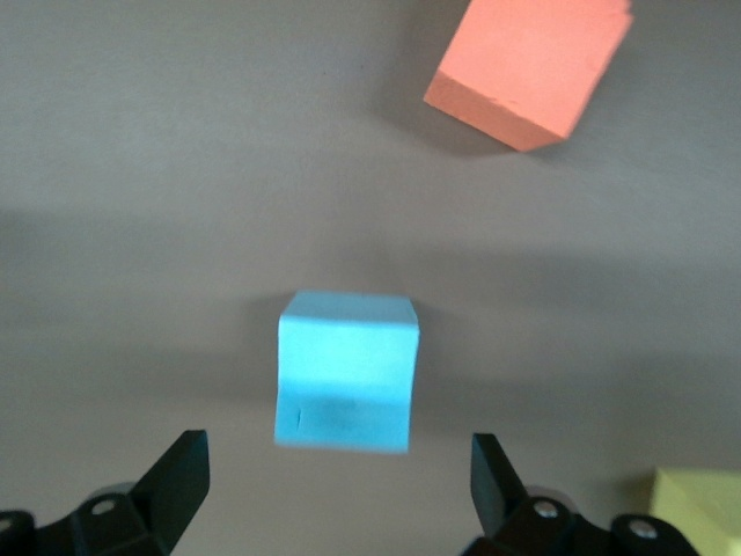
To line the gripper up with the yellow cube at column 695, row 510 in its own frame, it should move 0.19 m to the right and 0.08 m down.
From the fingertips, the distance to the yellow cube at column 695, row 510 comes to 0.22 m.
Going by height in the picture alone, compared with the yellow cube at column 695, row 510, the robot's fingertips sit higher.
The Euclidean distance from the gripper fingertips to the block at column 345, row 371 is 0.04 m.
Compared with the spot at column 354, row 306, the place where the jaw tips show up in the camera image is lower.
